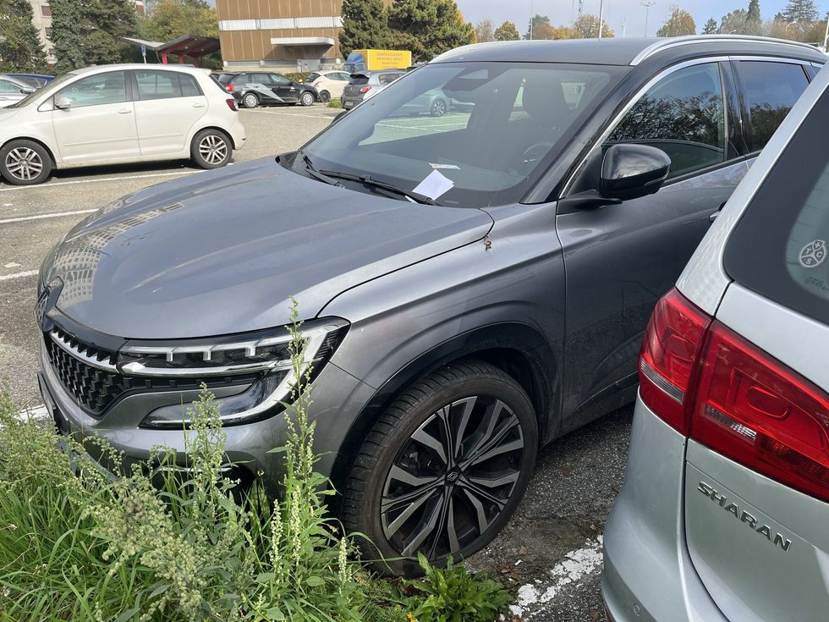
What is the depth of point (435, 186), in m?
2.73
